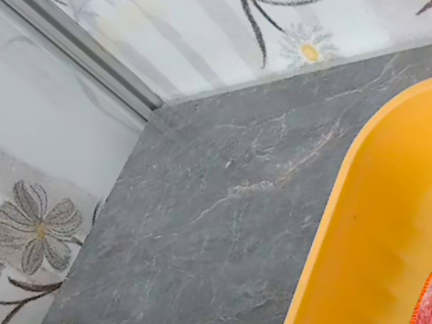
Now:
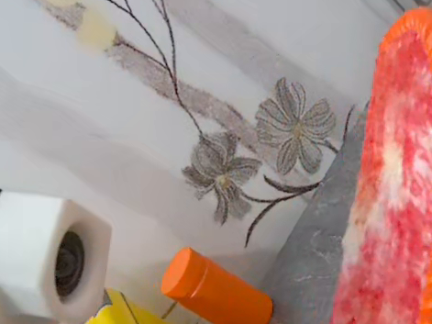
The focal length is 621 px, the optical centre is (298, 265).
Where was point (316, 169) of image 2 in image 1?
[65, 265]
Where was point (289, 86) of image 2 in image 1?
[28, 188]
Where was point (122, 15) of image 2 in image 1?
out of view
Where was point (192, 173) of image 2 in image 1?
out of view
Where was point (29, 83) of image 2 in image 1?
out of view
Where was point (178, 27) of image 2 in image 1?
out of view
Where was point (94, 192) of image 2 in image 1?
out of view
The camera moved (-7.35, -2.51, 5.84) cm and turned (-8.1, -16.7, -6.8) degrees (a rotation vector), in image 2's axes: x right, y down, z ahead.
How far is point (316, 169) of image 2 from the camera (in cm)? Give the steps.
In image 1: (65, 265)
Lens distortion: small, but non-square pixels can throw off triangulation
Estimated depth: about 79.4 cm
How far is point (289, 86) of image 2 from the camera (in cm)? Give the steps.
In image 1: (28, 188)
Lens distortion: small, but non-square pixels can throw off triangulation
Estimated depth: about 75.6 cm
